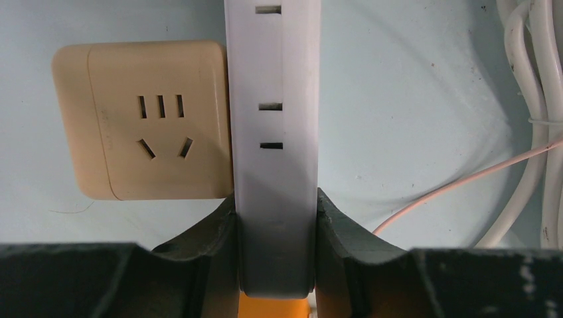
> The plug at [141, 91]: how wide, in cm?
Roughly 5.4 cm.
